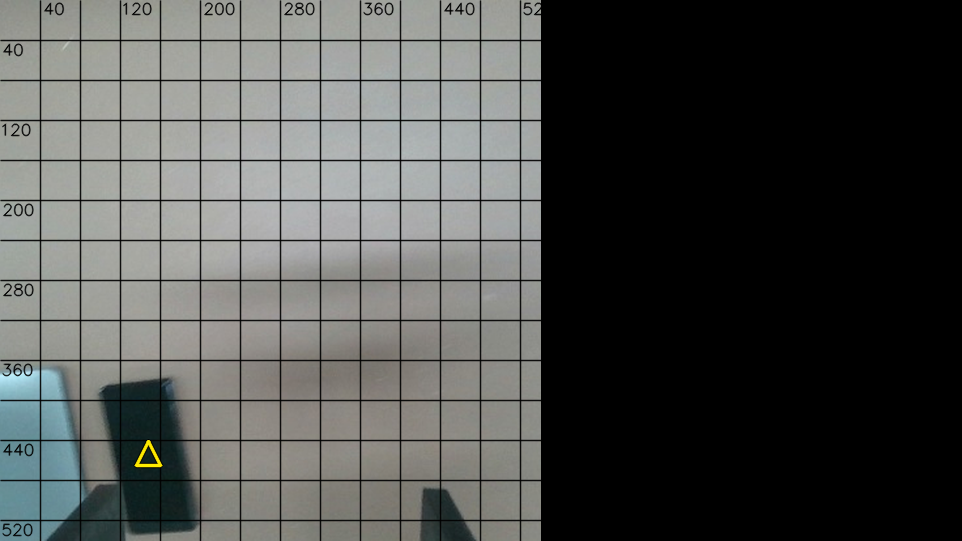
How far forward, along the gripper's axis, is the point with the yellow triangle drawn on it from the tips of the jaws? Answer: Around 12.9 inches
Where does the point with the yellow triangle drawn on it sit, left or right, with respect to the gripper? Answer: Left
